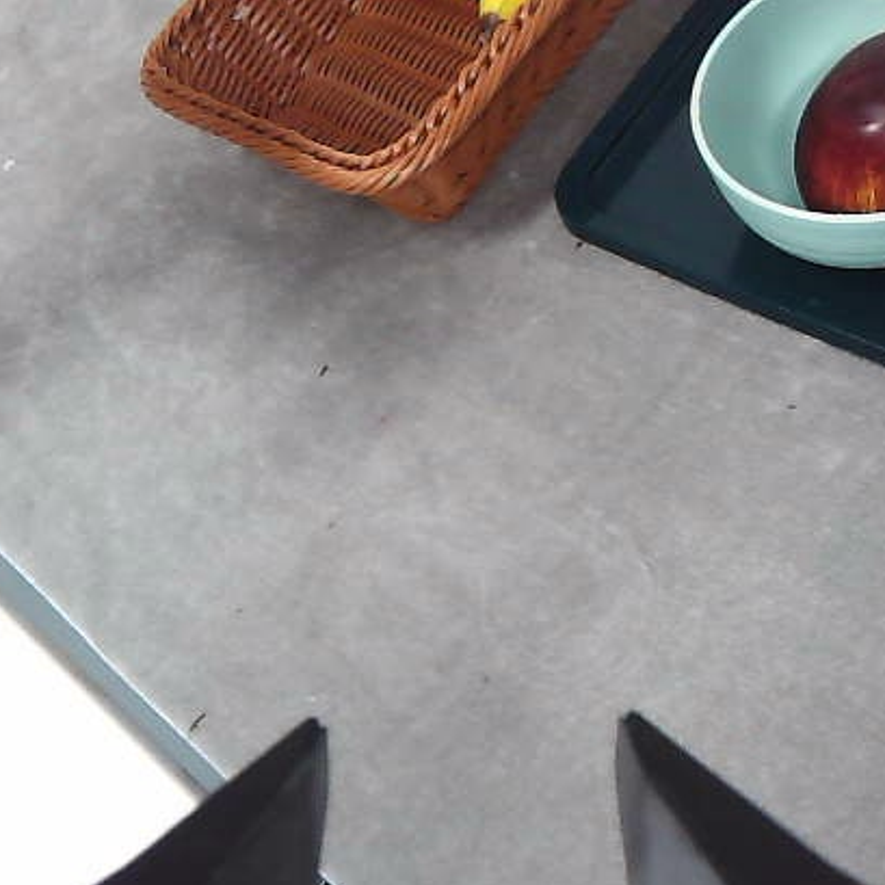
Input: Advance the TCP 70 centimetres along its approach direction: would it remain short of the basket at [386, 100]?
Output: nope
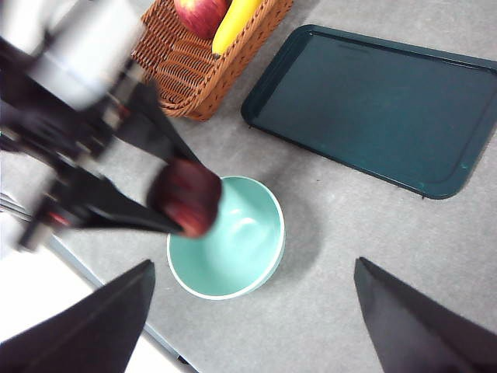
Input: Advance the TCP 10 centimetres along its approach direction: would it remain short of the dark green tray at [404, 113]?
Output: yep
